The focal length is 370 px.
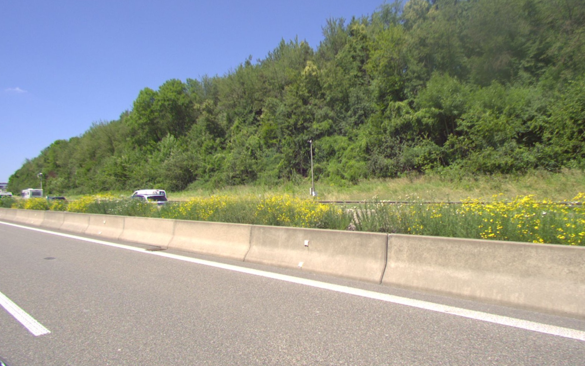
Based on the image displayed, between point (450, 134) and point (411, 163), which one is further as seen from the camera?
point (450, 134)

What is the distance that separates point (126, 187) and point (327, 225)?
81.1 metres

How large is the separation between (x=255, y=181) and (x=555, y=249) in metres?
46.2

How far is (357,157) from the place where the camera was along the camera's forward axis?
138 feet

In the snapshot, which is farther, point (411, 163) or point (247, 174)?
point (247, 174)

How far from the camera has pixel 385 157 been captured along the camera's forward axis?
36320mm

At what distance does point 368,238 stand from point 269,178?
43262mm

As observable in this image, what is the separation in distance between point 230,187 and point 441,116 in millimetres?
29713

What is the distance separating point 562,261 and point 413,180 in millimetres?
29262

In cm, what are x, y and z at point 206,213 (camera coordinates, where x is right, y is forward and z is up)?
(-247, 1084, -87)

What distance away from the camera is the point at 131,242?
1233 cm

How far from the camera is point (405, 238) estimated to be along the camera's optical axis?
5882mm

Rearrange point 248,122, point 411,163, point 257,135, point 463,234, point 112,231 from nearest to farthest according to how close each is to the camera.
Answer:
point 463,234
point 112,231
point 411,163
point 257,135
point 248,122

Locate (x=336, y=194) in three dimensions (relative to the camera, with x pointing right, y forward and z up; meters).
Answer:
(4.07, 34.46, -1.08)

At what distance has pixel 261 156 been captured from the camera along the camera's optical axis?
5486 centimetres

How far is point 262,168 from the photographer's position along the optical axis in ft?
167

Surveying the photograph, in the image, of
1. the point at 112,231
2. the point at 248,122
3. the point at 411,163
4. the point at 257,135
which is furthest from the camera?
the point at 248,122

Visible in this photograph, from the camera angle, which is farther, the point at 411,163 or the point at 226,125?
the point at 226,125

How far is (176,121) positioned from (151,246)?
7397 cm

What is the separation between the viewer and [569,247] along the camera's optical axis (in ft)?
14.5

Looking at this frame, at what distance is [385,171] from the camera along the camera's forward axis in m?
34.9

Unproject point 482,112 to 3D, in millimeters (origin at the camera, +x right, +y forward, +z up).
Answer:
(15439, 29791, 5547)

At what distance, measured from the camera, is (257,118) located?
224 ft
